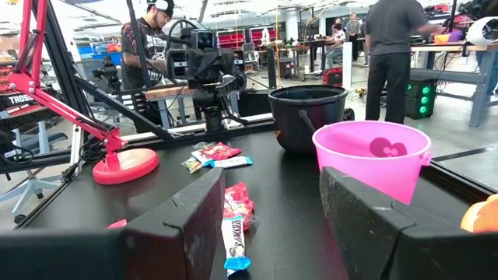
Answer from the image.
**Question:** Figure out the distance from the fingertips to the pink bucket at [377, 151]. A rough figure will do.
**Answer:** 14 in

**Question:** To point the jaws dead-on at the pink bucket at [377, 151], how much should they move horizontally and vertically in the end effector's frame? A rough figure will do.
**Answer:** right by 8 in, then down by 4 in

